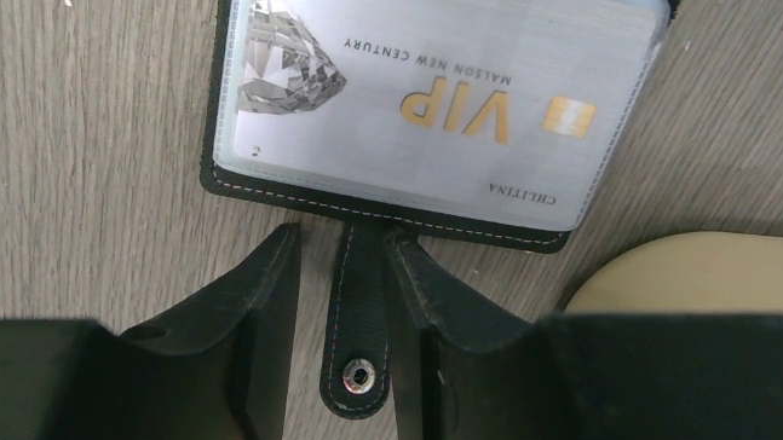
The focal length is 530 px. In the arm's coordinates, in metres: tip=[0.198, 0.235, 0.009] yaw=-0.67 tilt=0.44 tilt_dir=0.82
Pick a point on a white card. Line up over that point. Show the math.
White card: at (435, 76)
Spot straight below the gripper: (337, 234)
Offset right in the image ≈ 0.021 m
Offset up in the image ≈ 0.049 m
Image right, in the arm's axes = (cos(yaw), sin(yaw)) = (cos(-0.67), sin(-0.67)) = (0.784, -0.621)
Image up, in the arm's axes = (-sin(yaw), cos(yaw)) = (0.621, 0.784)
Move = offset right × image right + offset up × image up = 0.021 × (0.784, -0.621) + 0.049 × (0.621, 0.784) = (0.047, 0.025) m
New position = tip + move = (0.198, 0.235) + (0.047, 0.025) = (0.245, 0.260) m
Length of the move = √(0.047² + 0.025²) = 0.053 m
Lined up to begin with (within 0.02 m)? 0.053 ≥ 0.02, so no
